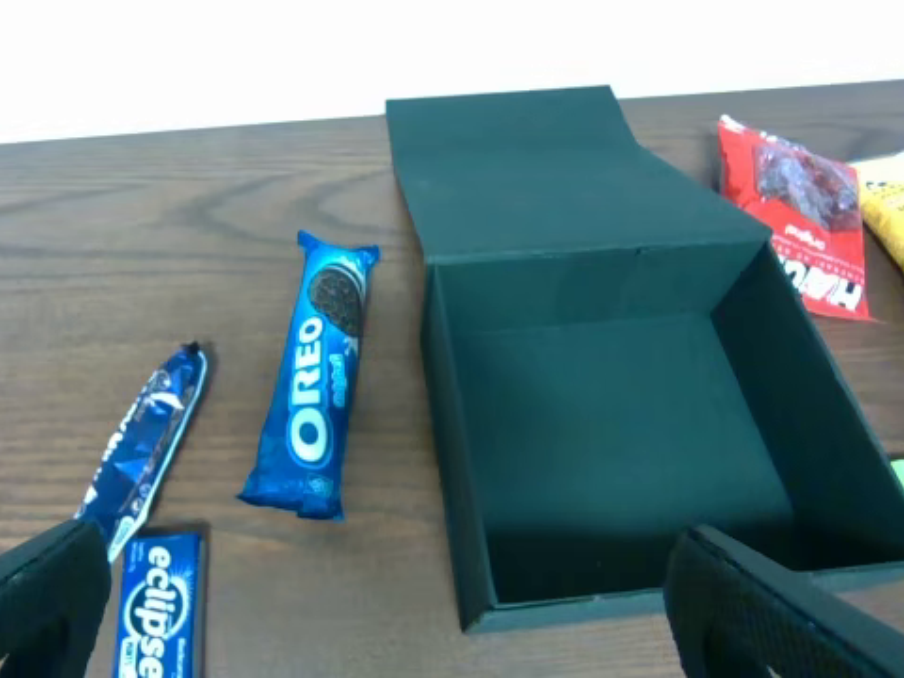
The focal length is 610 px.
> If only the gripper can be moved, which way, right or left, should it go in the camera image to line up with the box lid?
right
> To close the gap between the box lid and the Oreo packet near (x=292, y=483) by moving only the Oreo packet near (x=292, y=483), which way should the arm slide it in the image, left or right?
right
